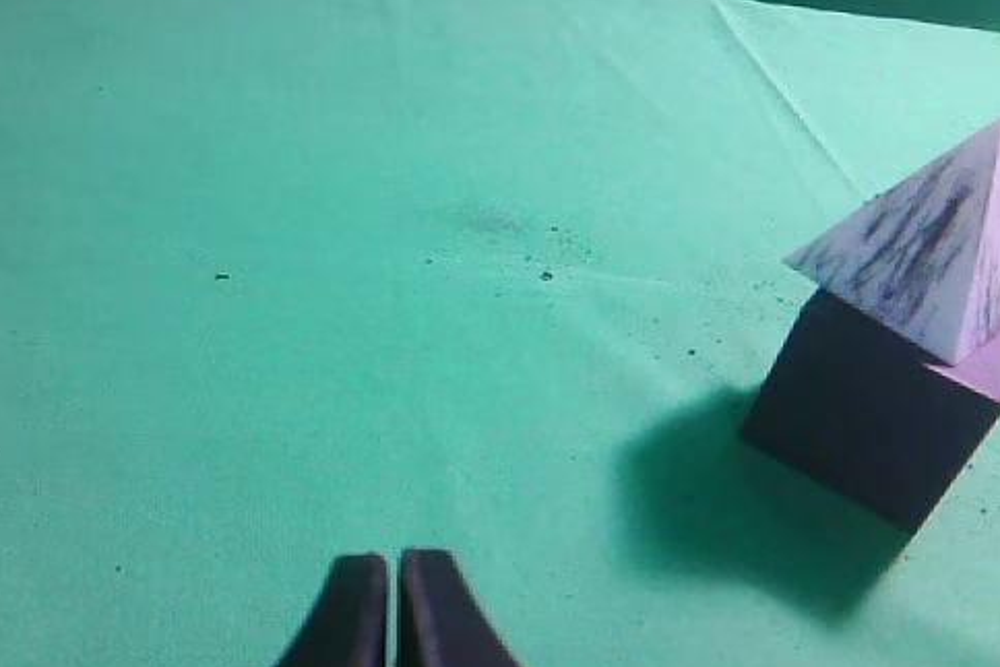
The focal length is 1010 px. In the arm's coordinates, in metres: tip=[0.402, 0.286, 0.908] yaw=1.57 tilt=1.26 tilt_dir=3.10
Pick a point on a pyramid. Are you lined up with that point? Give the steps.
Pyramid: pixel (934, 252)
Where the gripper would land if lowered straight down: below the image
Offset right in the image ≈ 0.165 m
Offset up in the image ≈ 0.182 m
Image right, in the arm's axes = (cos(yaw), sin(yaw)) = (cos(1.57), sin(1.57)) = (0.001, 1.000)
Image up, in the arm's axes = (-sin(yaw), cos(yaw)) = (-1.000, 0.001)
Move = offset right × image right + offset up × image up = 0.165 × (0.001, 1.000) + 0.182 × (-1.000, 0.001) = (-0.182, 0.165) m
Goal = tip + move = (0.402, 0.286) + (-0.182, 0.165) = (0.220, 0.451) m
Distance to move = √((-0.182)² + 0.165²) = 0.246 m
Lined up (within 0.02 m)? 0.246 ≥ 0.02, so no
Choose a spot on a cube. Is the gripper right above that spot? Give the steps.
Cube: pixel (868, 407)
Where the gripper would land if lowered straight down: below the image
Offset right in the image ≈ 0.159 m
Offset up in the image ≈ 0.163 m
Image right, in the arm's axes = (cos(yaw), sin(yaw)) = (cos(1.57), sin(1.57)) = (0.001, 1.000)
Image up, in the arm's axes = (-sin(yaw), cos(yaw)) = (-1.000, 0.001)
Move = offset right × image right + offset up × image up = 0.159 × (0.001, 1.000) + 0.163 × (-1.000, 0.001) = (-0.163, 0.159) m
Goal = tip + move = (0.402, 0.286) + (-0.163, 0.159) = (0.239, 0.445) m
Distance to move = √((-0.163)² + 0.159²) = 0.228 m
Lined up (within 0.02 m)? 0.228 ≥ 0.02, so no
